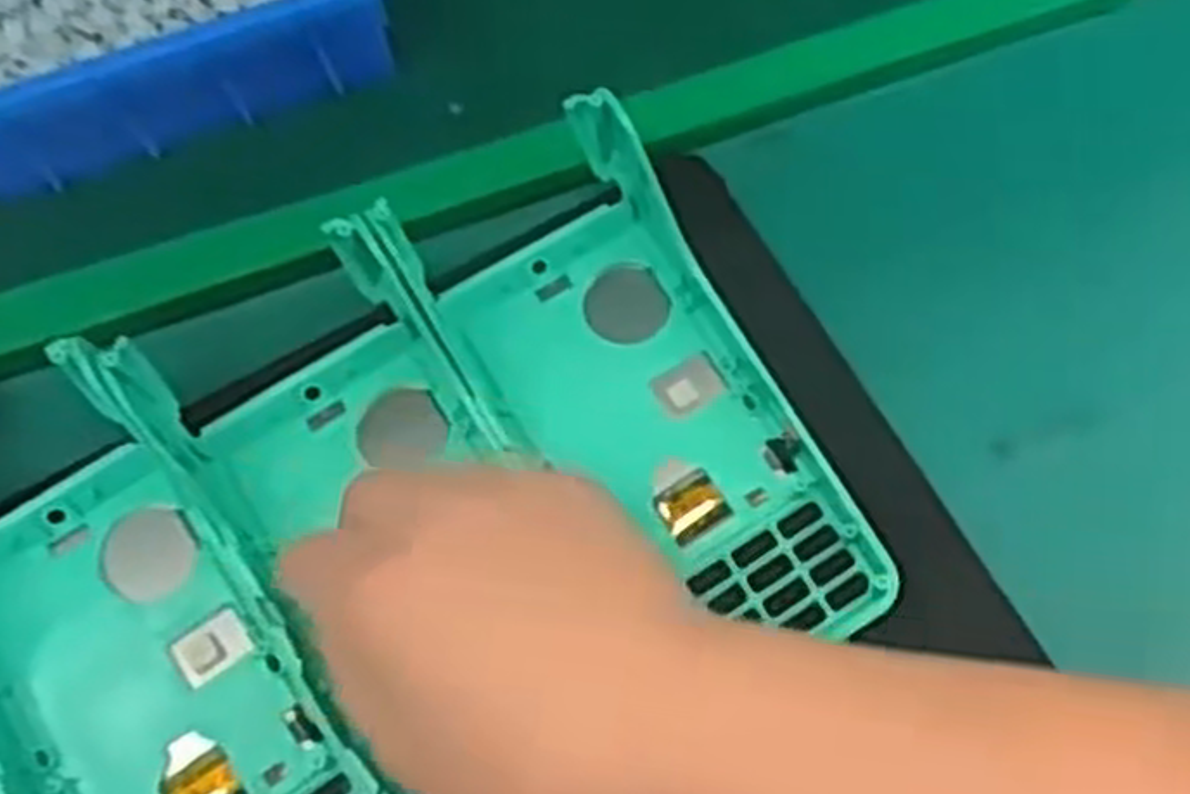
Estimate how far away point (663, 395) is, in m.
0.36
